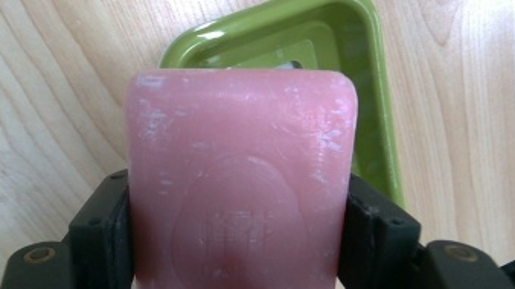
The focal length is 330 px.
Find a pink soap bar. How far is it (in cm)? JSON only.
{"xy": [241, 133], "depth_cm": 7.2}
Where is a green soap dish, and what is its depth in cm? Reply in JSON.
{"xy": [317, 34], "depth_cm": 15.3}
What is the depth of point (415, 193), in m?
0.205
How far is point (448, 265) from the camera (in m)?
0.064
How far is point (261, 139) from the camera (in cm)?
7.2
